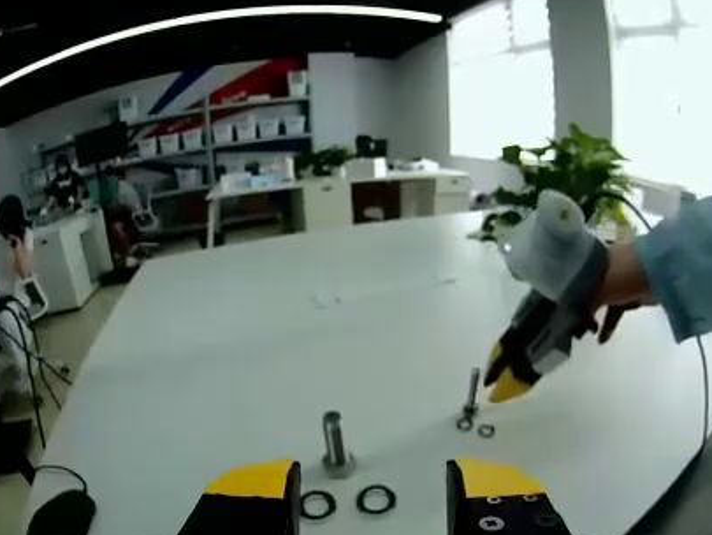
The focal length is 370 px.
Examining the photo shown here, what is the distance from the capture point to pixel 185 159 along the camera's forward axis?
497.4cm

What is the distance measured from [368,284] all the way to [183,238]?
4.65m

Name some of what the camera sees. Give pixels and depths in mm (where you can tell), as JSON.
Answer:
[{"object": "black mouse", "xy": [58, 534]}, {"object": "larger stud", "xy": [336, 440], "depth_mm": 297}, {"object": "small stud", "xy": [472, 395], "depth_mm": 365}]

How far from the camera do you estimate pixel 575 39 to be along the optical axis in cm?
219.3

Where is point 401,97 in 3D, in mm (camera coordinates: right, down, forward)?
(714, -2749, 5546)

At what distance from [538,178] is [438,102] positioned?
13.686ft

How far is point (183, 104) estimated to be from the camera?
4.95 metres

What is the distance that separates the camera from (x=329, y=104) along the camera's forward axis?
5.41 m

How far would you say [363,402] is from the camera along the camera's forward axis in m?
0.41

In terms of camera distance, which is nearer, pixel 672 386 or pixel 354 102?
pixel 672 386

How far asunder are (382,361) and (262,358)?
17.1 centimetres

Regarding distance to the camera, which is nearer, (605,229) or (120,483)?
(120,483)

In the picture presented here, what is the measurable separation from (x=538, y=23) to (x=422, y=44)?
2.32 metres

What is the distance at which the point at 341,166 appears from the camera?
11.169 feet

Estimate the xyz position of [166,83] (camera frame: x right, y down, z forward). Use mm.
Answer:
(-2970, -2927, 4779)

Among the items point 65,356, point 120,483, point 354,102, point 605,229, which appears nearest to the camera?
point 120,483

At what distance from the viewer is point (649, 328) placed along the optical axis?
498mm

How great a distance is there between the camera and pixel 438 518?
0.25 m
